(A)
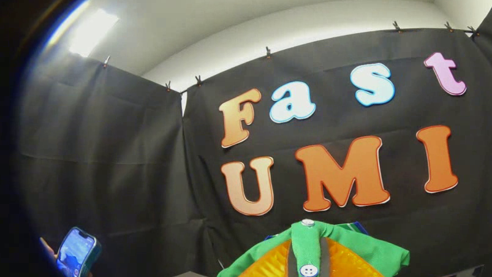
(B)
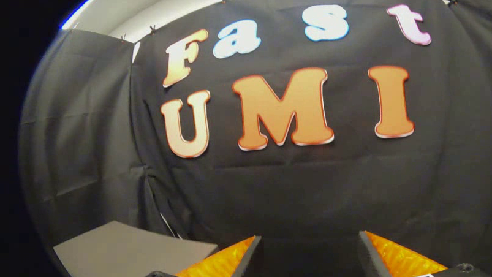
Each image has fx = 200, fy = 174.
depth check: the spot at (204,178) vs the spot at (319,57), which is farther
The spot at (204,178), by depth.
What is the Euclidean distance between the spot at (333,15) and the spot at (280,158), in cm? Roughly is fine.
approx 77 cm
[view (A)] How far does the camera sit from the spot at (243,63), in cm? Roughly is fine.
129 cm, roughly.
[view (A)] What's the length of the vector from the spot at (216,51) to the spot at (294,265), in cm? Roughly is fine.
Best guess: 219 cm.
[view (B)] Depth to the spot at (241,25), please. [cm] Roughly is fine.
Estimated at 83 cm.
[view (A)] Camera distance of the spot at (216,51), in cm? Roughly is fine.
Estimated at 191 cm.
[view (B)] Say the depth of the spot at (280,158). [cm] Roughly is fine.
Approximately 76 cm.
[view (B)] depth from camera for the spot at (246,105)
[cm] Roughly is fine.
It's about 79 cm away.
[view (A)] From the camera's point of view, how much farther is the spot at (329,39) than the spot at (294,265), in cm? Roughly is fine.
About 89 cm further away.
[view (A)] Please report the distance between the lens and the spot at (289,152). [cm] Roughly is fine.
90 cm.
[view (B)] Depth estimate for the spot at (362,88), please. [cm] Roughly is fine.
That's 62 cm.
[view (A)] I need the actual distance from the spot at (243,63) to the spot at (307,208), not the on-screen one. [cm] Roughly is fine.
They're about 112 cm apart.
